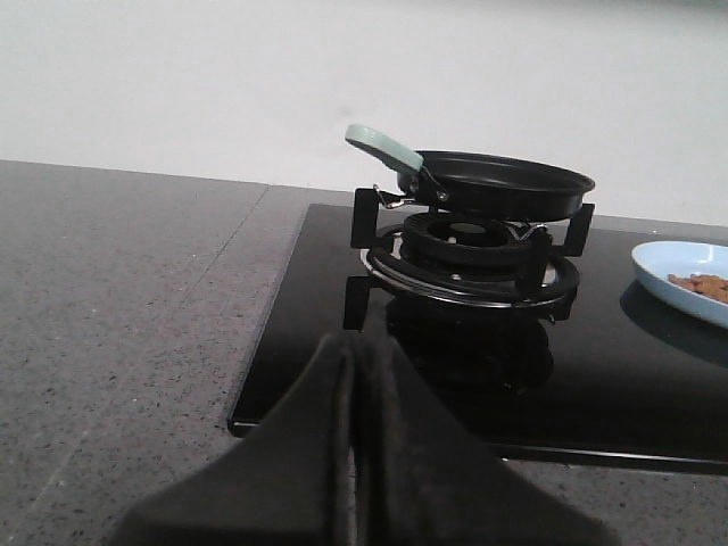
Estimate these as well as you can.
**Question:** Estimate the distance between the camera and the surface at x=456, y=68.
**Answer:** 69.5 centimeters

**Question:** What's the distance from my viewpoint to the surface at x=125, y=112?
**Answer:** 71.1 centimeters

**Question:** What's the as-the-crow-flies distance from the surface at x=65, y=463 to the surface at x=125, y=112?
**Answer:** 57.6 centimeters

**Question:** Which has the larger depth value, the surface at x=637, y=19 or the surface at x=65, y=463?
**Answer:** The surface at x=637, y=19

**Question:** Find the depth of the surface at x=527, y=278.
**Answer:** 39.8 centimeters

**Question:** What's the length of the vector from the surface at x=527, y=278 to the surface at x=648, y=250?
**Answer:** 19.1 centimeters

